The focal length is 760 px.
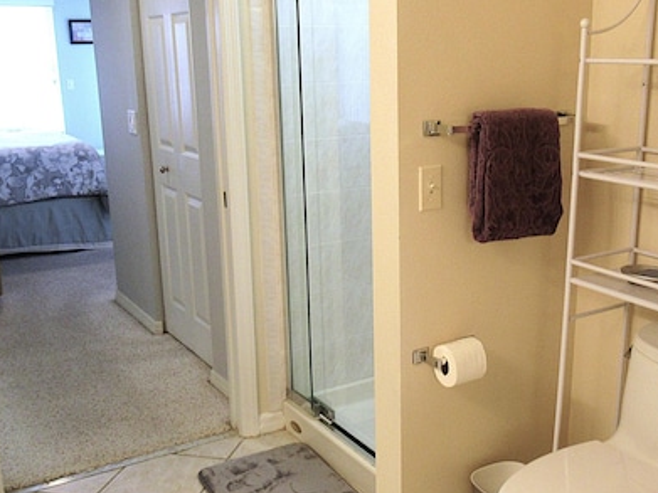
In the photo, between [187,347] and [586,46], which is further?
[187,347]

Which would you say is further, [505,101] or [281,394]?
[281,394]

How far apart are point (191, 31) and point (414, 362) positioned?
6.41 feet

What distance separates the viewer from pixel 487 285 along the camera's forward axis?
218cm

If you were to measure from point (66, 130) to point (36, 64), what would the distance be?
29.6 inches

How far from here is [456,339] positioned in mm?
2151

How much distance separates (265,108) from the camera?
2.89 m

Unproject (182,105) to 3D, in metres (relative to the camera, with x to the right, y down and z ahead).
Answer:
(-0.68, -0.66, 3.62)

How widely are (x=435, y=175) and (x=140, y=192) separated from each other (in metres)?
2.58

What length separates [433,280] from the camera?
2.07 m

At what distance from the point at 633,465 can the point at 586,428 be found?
574 mm

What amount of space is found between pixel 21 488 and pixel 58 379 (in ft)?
3.24

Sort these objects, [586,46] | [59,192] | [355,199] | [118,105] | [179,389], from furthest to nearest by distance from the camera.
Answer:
[59,192]
[118,105]
[179,389]
[355,199]
[586,46]

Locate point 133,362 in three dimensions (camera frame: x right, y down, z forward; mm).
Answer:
(-983, 589, 3925)

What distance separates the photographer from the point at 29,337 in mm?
4338

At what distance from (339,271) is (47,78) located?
6.83 m

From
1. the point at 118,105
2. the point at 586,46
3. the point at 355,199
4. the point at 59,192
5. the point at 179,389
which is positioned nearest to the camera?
the point at 586,46

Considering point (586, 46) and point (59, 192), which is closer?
point (586, 46)

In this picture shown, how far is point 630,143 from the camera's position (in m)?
2.13

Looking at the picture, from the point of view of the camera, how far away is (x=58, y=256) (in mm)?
6106

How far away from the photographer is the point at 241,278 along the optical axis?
298cm

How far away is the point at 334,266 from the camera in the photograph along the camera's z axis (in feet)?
9.42

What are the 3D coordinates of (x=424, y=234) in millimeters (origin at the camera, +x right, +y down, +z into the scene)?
(259, -32, 2028)
